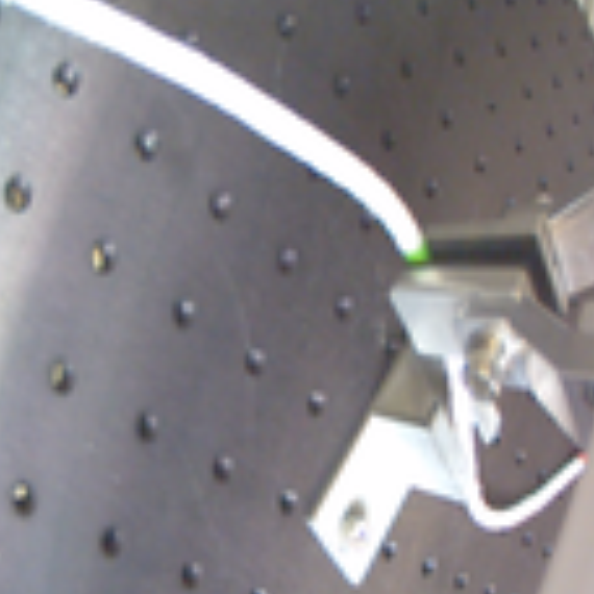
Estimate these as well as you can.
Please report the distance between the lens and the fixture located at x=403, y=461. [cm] 19.1 centimetres
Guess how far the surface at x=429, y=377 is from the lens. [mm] 199 millimetres
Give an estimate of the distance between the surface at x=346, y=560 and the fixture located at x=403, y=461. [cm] 3.4 centimetres
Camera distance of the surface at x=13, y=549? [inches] 4.7 inches
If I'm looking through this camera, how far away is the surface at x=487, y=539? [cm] 23.3 centimetres
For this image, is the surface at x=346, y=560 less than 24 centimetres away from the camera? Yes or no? yes
